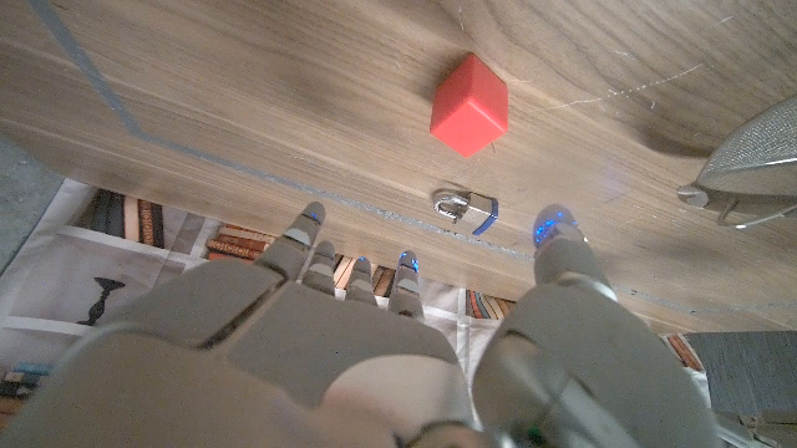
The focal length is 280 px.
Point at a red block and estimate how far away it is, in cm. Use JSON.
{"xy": [471, 97], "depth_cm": 17.5}
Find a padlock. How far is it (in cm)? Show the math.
Position in the image: (475, 209)
Edge pixels: (461, 226), (468, 193)
Size in the image = sqrt((468 - 461)^2 + (226 - 193)^2) = 34 px
Physical size ≈ 4.0 cm
Depth = focal length * physical size / size in the image = 280 * 4.0 / 34 = 32.9 cm
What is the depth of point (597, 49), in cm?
17.7
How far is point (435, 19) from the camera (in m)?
0.18
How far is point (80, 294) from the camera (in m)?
0.49
